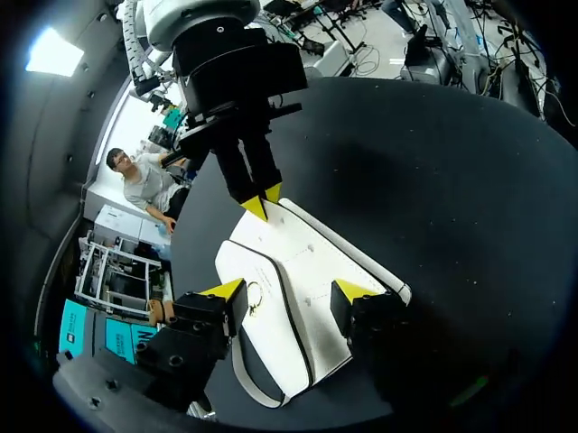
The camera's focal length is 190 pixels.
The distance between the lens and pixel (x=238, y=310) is 101 millimeters.
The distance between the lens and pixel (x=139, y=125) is 3113 millimeters.
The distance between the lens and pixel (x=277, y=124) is 343 millimeters.
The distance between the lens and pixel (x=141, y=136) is 3252 millimeters.
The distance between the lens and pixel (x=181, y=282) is 469 millimeters.
